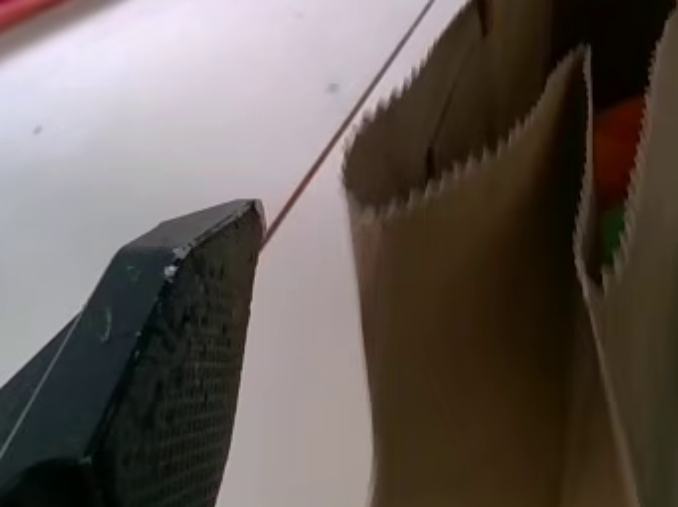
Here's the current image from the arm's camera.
Question: Okay, the spot at (309, 62) versus the spot at (146, 271): which one's closer to the camera?
1) the spot at (309, 62)
2) the spot at (146, 271)
Answer: 2) the spot at (146, 271)

Question: distance from camera to the spot at (148, 366)?
1) 0.114 metres
2) 0.068 metres
Answer: 2) 0.068 metres

Question: i need the depth for the spot at (424, 402)
1) 0.147 metres
2) 0.232 metres
3) 0.093 metres
4) 0.059 metres
Answer: 3) 0.093 metres

Question: Out of the spot at (295, 22) and the spot at (118, 438), which is closer in?
1) the spot at (118, 438)
2) the spot at (295, 22)
Answer: 1) the spot at (118, 438)

Question: What is the depth value of the spot at (76, 448)?
1) 0.061 metres
2) 0.037 metres
Answer: 1) 0.061 metres

Question: Length of the straight line joining the spot at (148, 366) and the spot at (118, 438)?
Answer: 0.007 metres

